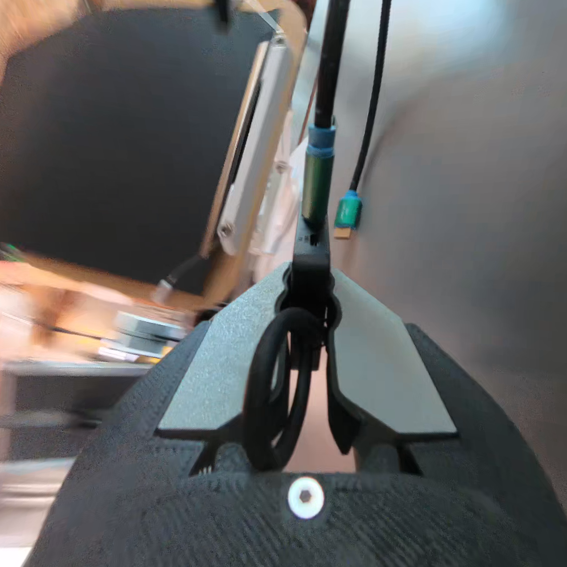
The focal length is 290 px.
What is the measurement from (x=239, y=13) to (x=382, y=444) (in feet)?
1.29

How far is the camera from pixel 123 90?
1.057 ft

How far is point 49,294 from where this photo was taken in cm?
491.9

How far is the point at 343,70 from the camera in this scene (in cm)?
38.0

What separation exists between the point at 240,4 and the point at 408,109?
22.0 centimetres

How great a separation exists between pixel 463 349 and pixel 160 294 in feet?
0.80

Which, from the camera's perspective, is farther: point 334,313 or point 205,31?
point 205,31

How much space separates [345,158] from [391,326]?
25.3 centimetres

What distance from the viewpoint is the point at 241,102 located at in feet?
0.95

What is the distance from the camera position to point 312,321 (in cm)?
9.8

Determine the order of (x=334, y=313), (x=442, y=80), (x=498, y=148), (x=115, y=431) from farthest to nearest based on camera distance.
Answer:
(x=442, y=80)
(x=498, y=148)
(x=334, y=313)
(x=115, y=431)

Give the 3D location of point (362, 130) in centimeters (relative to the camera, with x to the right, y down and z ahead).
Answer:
(7.8, -14.6, 28.1)

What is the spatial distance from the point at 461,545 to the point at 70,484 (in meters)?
0.07

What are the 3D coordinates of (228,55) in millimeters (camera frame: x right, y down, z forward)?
(-50, -221, 300)

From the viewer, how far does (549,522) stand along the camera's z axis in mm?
45

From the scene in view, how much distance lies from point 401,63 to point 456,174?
0.508 ft

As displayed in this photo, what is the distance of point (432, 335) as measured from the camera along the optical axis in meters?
0.14

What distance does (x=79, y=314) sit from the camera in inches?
198.94

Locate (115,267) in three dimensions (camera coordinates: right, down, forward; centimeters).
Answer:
(-15.2, -1.3, 28.6)

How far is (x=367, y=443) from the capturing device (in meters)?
0.07

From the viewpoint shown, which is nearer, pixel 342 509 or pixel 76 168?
pixel 342 509

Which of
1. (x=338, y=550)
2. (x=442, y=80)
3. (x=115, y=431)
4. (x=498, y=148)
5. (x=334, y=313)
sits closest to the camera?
(x=338, y=550)
